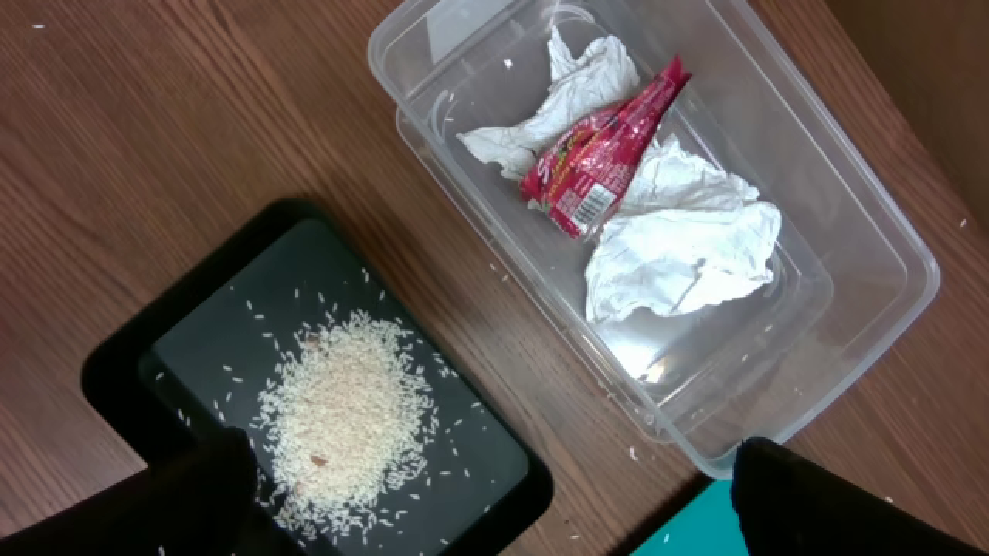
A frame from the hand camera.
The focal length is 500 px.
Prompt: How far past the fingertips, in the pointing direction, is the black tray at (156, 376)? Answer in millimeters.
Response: Approx. 208 mm.

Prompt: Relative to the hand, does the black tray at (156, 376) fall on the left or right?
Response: Going by the photo, left.

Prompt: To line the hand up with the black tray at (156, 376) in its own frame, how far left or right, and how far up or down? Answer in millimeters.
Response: The in-plane displacement from the gripper axis to the black tray at (156, 376) amounts to 235 mm to the left and 139 mm down.

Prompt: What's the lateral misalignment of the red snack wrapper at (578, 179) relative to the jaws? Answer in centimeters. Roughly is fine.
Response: For the red snack wrapper at (578, 179): 6 cm to the right.

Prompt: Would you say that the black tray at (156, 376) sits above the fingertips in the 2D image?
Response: Yes.

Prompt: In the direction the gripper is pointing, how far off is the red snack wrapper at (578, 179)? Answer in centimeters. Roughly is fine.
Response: Looks like 27 cm.

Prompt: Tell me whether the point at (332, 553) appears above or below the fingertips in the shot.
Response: In the shot, the point at (332, 553) is below the fingertips.

